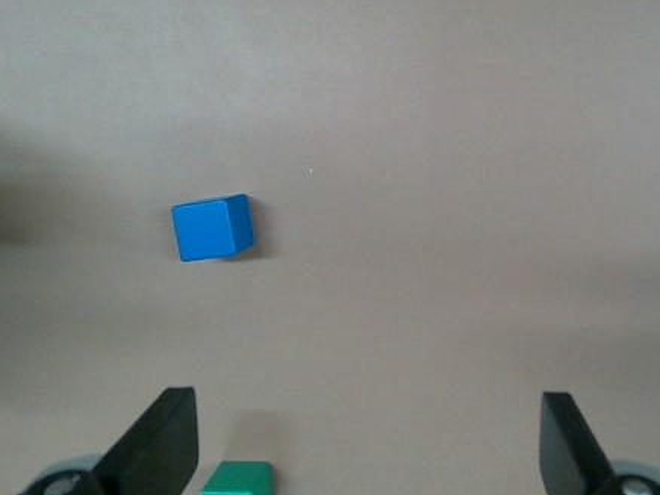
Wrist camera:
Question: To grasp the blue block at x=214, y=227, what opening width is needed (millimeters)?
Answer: 64 mm

